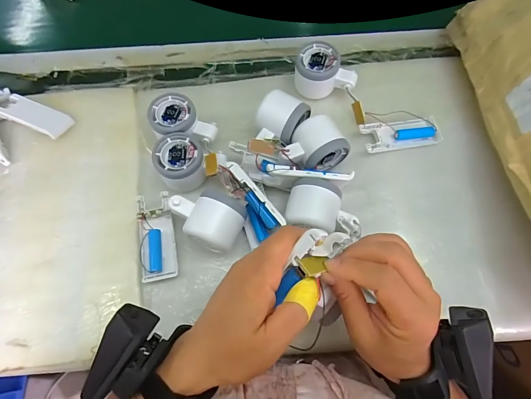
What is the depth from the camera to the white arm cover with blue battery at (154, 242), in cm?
38.3
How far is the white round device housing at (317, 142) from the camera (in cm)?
41.3
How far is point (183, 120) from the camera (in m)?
0.403
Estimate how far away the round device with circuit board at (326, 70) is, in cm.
45.6
